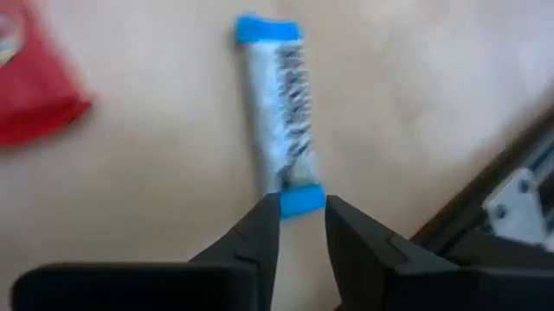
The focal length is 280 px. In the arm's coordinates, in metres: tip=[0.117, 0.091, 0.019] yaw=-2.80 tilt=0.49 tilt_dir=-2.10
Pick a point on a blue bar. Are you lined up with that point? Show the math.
Blue bar: at (281, 121)
Where the gripper would land: (283, 194)
Error right in the image ≈ 0.000 m
Error up in the image ≈ 0.034 m
Image right, in the arm's axes = (cos(yaw), sin(yaw)) = (cos(-2.80), sin(-2.80)) = (-0.942, -0.335)
Image up, in the arm's axes = (-sin(yaw), cos(yaw)) = (0.335, -0.942)
Move = error right * image right + error up * image up = 0.000 * (-0.942, -0.335) + 0.034 * (0.335, -0.942) = (0.011, -0.032) m
Goal = tip + move = (0.117, 0.091) + (0.011, -0.032) = (0.128, 0.059) m
Distance to move = sqrt(0.011^2 + (-0.032)^2) = 0.034 m
Lined up (within 0.02 m)? 0.034 >= 0.02, so no
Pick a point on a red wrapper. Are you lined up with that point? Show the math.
Red wrapper: at (31, 82)
Where the gripper would land: (283, 194)
Error right in the image ≈ -0.091 m
Error up in the image ≈ 0.044 m
Image right, in the arm's axes = (cos(yaw), sin(yaw)) = (cos(-2.80), sin(-2.80)) = (-0.942, -0.335)
Image up, in the arm's axes = (-sin(yaw), cos(yaw)) = (0.335, -0.942)
Move = error right * image right + error up * image up = -0.091 * (-0.942, -0.335) + 0.044 * (0.335, -0.942) = (0.100, -0.011) m
Goal = tip + move = (0.117, 0.091) + (0.100, -0.011) = (0.217, 0.080) m
Distance to move = sqrt(0.100^2 + (-0.011)^2) = 0.101 m
Lined up (within 0.02 m)? 0.101 >= 0.02, so no
